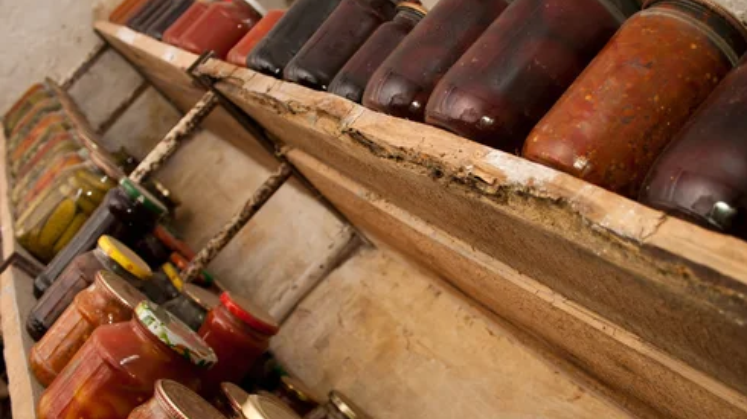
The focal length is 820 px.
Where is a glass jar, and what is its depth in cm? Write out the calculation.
Location: (639, 90)
Edge pixels: (560, 169), (721, 8)
Span in the image = √((721 − 560)² + (169 − 8)²) = 228 px
Physical span ≈ 13.5 cm
Depth = focal length × physical span / span in the image = 820 × 13.5 / 228 = 48.6 cm
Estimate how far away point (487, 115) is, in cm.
52.4
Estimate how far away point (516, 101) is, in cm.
52.5
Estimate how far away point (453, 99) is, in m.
0.534
